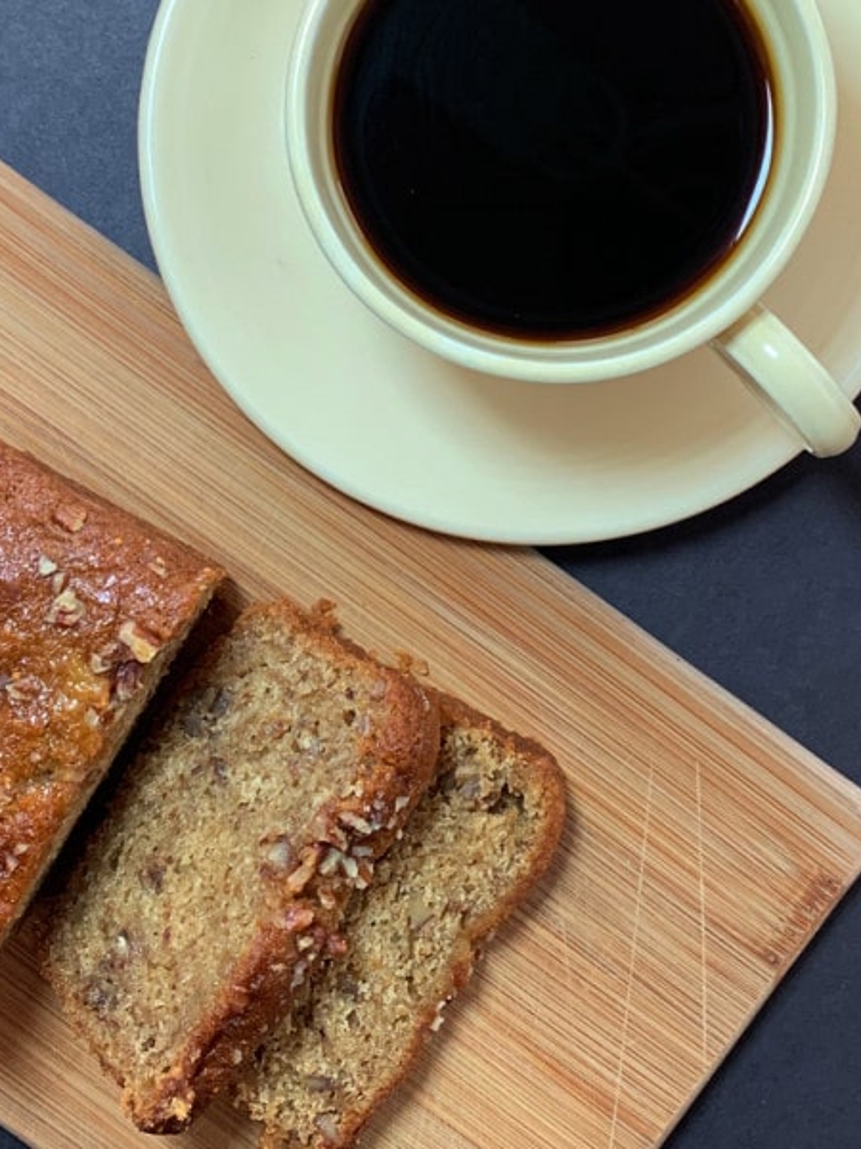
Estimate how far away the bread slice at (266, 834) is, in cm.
29.5
